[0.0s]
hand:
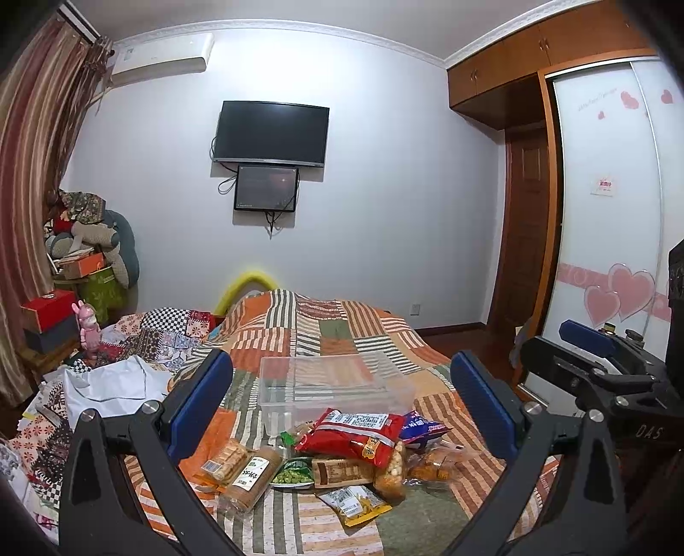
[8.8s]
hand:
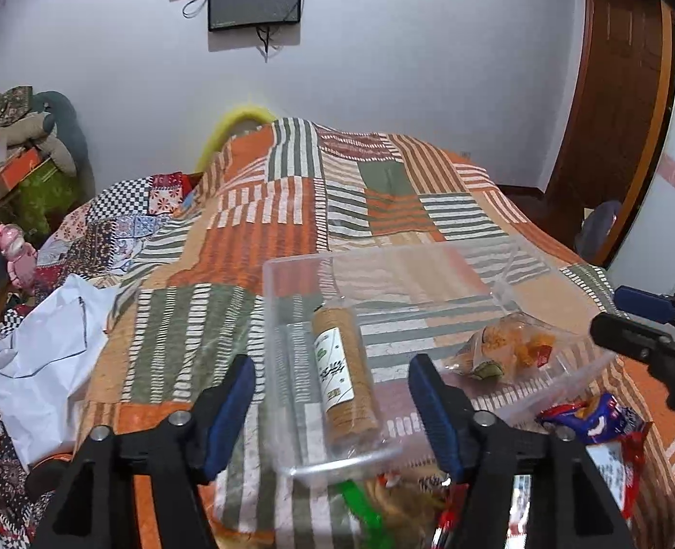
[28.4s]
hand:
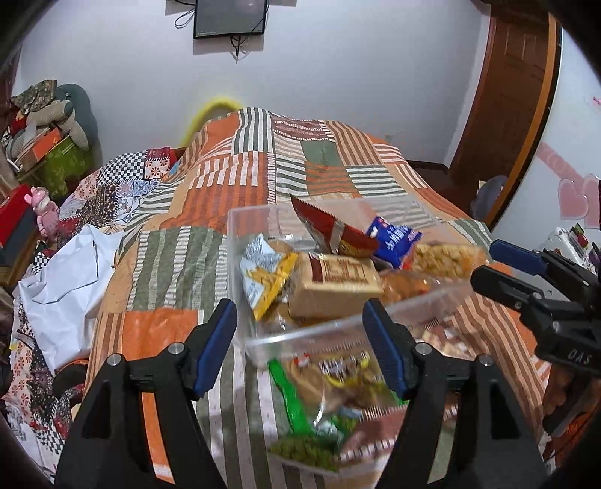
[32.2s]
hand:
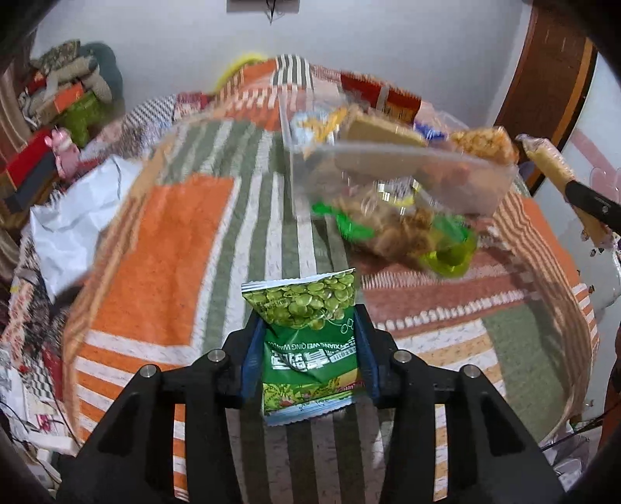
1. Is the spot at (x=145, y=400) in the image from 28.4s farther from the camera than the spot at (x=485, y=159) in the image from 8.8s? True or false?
False
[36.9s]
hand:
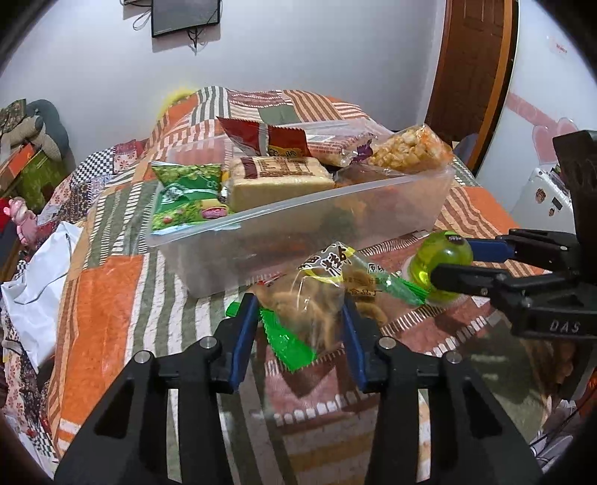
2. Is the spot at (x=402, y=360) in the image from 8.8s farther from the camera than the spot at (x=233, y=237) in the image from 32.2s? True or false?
True
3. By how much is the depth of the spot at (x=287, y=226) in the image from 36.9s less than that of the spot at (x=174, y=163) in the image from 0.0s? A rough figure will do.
4 feet
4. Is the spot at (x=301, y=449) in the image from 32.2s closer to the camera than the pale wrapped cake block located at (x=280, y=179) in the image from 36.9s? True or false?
True
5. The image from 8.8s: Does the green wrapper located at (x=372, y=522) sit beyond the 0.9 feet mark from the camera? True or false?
False
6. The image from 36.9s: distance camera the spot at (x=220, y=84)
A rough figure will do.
4 feet
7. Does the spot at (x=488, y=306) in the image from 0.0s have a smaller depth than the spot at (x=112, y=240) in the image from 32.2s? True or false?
False
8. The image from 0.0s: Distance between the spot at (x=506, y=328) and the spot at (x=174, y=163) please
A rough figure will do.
10 feet
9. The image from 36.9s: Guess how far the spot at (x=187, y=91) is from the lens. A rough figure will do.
3 feet
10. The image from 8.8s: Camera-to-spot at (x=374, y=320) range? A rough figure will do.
1 foot
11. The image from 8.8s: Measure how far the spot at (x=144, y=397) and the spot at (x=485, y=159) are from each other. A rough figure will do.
7 feet
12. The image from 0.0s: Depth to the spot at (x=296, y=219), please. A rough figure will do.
6 feet
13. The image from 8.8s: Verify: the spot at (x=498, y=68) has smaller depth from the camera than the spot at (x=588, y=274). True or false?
False
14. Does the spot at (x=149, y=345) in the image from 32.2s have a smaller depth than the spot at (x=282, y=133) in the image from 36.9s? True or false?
True
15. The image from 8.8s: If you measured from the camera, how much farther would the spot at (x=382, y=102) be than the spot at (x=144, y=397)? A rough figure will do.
4 feet
